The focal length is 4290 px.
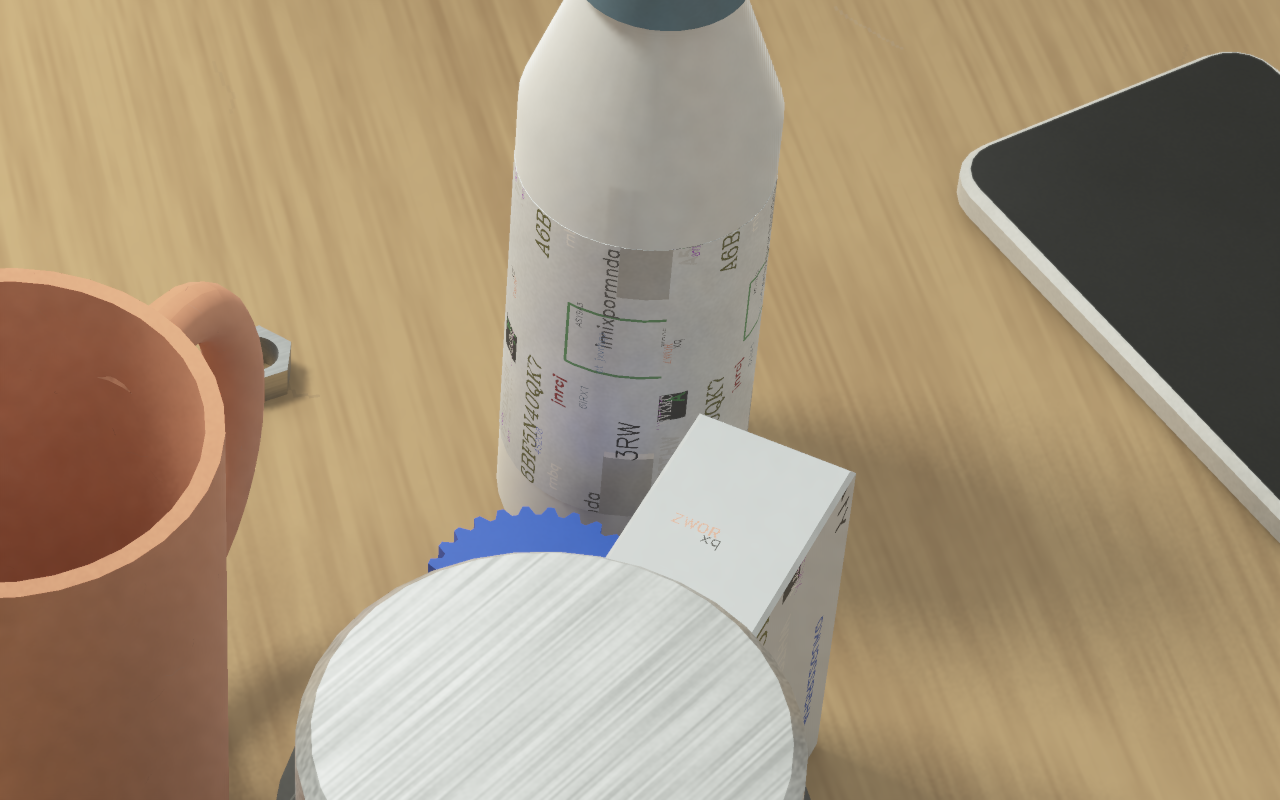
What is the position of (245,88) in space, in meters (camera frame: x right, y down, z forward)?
(-0.079, -0.063, 0.862)

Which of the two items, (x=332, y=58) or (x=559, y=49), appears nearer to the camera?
(x=559, y=49)

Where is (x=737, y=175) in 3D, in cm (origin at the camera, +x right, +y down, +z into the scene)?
(1.6, -3.7, 71.5)

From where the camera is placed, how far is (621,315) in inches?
28.80

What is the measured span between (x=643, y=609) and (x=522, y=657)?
18 mm

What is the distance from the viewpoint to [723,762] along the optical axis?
1.812 feet

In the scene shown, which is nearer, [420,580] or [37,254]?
[420,580]

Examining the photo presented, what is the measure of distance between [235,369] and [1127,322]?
19.3 centimetres

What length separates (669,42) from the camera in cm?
69.9

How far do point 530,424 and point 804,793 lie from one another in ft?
0.65

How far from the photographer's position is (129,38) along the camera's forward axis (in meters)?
0.87

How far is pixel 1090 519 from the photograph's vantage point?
795 millimetres

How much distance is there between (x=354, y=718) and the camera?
1.816 ft

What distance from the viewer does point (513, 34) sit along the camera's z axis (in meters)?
0.88

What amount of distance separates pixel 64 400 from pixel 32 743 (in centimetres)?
6.5

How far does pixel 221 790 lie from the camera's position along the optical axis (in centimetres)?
69.9

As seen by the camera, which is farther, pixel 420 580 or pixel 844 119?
pixel 844 119
